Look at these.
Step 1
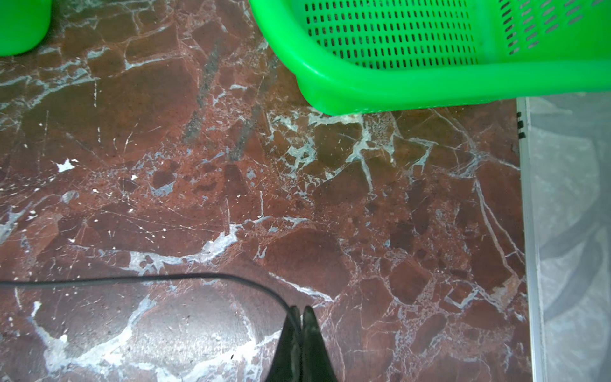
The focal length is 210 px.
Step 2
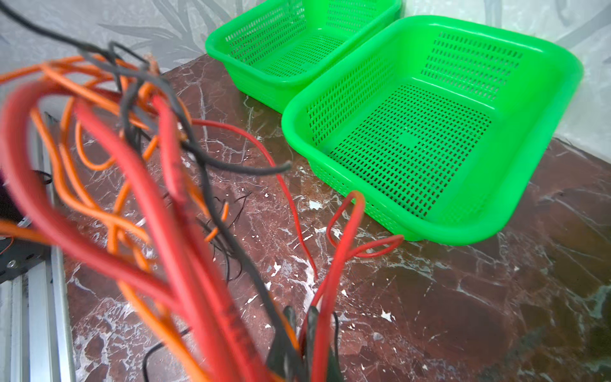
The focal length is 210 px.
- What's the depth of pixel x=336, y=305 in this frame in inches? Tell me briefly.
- 9.9 in from the camera.
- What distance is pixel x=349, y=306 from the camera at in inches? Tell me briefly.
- Roughly 9.8 in.
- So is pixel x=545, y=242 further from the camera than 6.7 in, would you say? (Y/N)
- Y
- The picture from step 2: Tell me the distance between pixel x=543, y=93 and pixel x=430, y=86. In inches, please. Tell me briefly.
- They're about 6.4 in apart.
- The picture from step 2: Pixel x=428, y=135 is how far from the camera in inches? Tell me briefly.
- The camera is 14.3 in from pixel x=428, y=135.
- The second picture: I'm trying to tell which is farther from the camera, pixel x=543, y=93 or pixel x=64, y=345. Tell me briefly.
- Pixel x=543, y=93.
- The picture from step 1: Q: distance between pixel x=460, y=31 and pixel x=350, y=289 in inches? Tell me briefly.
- About 10.1 in apart.
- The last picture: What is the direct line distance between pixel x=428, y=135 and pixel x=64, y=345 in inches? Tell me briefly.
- Roughly 22.6 in in a straight line.
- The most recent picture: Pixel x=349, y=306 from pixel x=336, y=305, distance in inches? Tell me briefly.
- Straight line: 0.6 in.
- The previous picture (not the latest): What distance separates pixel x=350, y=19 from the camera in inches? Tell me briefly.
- Close to 7.9 in.
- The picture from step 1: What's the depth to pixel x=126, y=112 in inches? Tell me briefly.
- That's 7.0 in.
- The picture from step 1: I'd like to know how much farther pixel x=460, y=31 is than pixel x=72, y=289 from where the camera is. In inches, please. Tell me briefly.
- I'd say 2.0 in.
